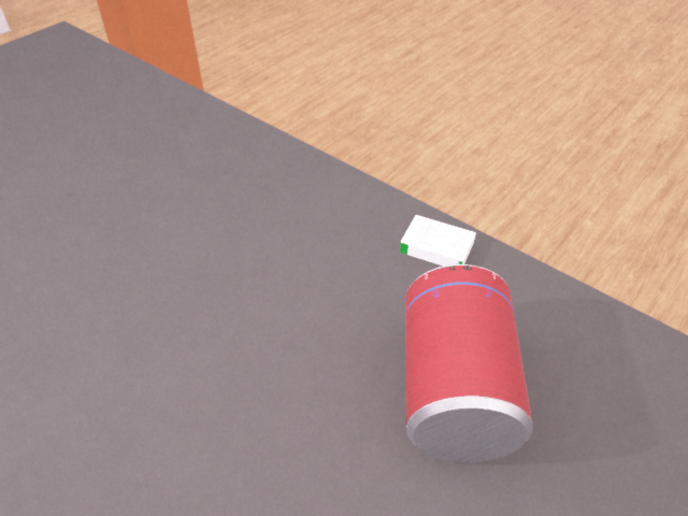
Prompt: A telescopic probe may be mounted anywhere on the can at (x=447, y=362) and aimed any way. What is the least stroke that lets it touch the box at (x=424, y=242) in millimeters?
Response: Approx. 59 mm

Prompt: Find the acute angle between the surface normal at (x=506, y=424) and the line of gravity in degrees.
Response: Approx. 90 degrees

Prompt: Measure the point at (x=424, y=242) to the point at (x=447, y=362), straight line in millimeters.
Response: Approx. 170 mm

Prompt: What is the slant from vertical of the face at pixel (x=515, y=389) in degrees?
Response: Approx. 50 degrees

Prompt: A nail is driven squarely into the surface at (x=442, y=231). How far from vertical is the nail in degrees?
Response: Approx. 0 degrees

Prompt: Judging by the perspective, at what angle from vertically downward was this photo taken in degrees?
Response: Approx. 44 degrees

